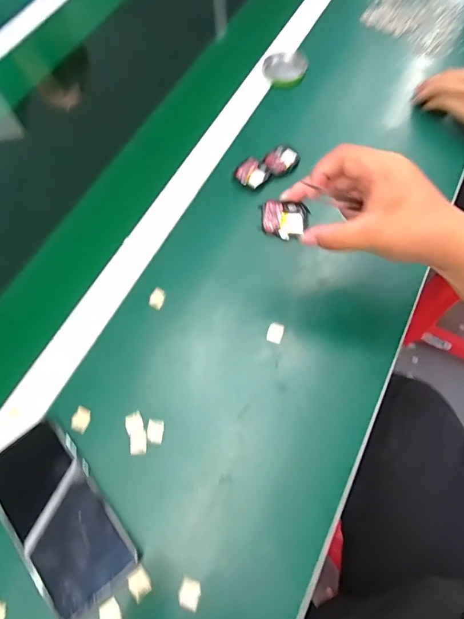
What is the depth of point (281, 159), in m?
0.51
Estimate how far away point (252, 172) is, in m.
0.50
